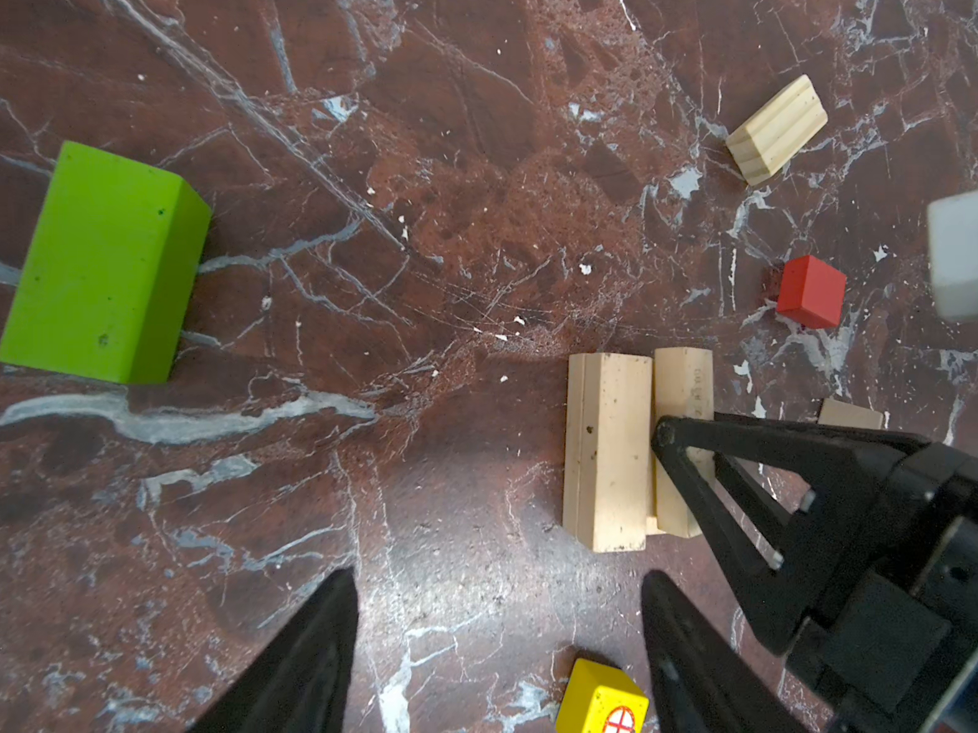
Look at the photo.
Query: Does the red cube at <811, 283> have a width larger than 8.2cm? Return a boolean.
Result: False
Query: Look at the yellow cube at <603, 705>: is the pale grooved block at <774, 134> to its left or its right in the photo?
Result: right
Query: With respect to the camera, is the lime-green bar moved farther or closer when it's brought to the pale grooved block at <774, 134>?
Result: farther
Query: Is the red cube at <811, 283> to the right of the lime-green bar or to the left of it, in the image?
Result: right
